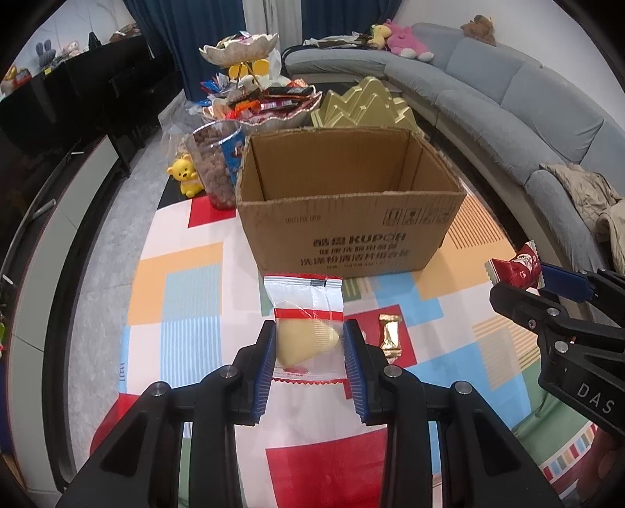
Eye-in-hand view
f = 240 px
Which lies at a shorter distance from the camera: the tablecloth at x=188, y=297 or the point at x=253, y=420?
1) the point at x=253, y=420
2) the tablecloth at x=188, y=297

1

Which lies at a shorter distance from the camera: the point at x=210, y=212 or the point at x=306, y=440?
1) the point at x=210, y=212
2) the point at x=306, y=440

2

Which lies at a shorter distance from the camera: the point at x=367, y=446 or the point at x=196, y=228?
1) the point at x=367, y=446
2) the point at x=196, y=228

1

Which lies at a shorter distance from the camera: the point at x=354, y=260 or the point at x=431, y=130?
1) the point at x=431, y=130
2) the point at x=354, y=260

2

How far is the point at x=253, y=420 to the tablecloth at x=188, y=297?
1) 30.4 centimetres
2) 44.2 centimetres

1

Give an estimate of the distance between the point at x=354, y=260 and the point at x=367, y=446.
1) 22.3 centimetres
2) 33.2 centimetres
3) 49.4 centimetres

1

